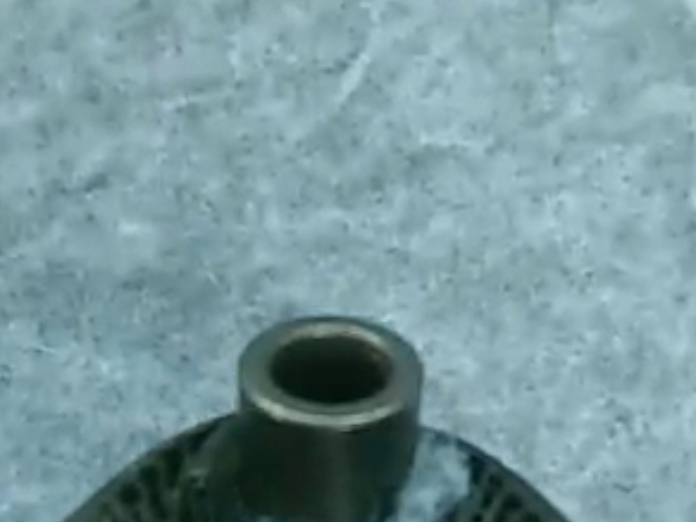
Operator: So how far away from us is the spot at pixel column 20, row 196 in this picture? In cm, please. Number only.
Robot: 17.6
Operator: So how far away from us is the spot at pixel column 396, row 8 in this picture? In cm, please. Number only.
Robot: 16.8
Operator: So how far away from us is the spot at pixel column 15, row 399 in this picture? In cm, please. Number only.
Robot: 17.1
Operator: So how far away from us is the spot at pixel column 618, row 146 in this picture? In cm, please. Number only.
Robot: 15.7
